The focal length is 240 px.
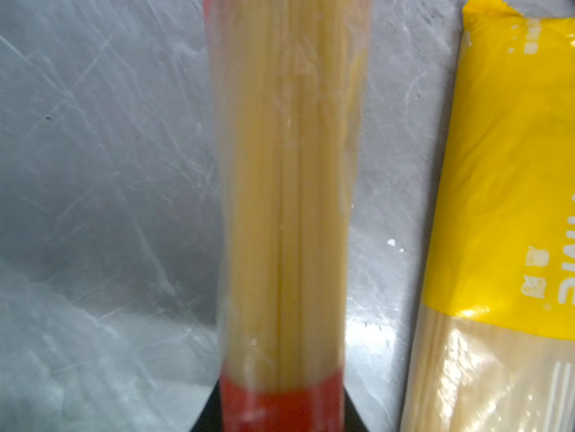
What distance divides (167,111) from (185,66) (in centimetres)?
2.5

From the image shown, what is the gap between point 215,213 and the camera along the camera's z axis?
0.137 meters

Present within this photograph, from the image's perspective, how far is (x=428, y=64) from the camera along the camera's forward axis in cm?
13.8

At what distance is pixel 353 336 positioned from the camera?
0.472ft

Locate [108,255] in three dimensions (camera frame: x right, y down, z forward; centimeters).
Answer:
(-10.3, 2.1, 13.6)

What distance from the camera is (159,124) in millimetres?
134

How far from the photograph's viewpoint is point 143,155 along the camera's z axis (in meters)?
0.134

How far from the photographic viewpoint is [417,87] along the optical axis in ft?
0.455

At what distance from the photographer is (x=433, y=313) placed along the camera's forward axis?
13.0 cm

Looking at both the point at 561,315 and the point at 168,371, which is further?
the point at 168,371

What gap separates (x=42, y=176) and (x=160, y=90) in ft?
0.264

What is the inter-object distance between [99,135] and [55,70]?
0.131 feet

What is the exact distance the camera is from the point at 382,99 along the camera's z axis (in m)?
0.138

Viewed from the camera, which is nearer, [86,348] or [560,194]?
[560,194]

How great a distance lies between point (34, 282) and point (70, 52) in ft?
0.404

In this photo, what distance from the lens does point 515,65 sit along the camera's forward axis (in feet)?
0.389

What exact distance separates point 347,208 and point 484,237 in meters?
0.066

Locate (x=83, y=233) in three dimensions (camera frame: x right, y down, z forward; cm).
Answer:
(-11.6, 0.9, 13.5)

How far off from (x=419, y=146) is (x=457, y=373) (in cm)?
11.2

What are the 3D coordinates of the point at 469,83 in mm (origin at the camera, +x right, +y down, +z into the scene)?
(92, -63, 127)
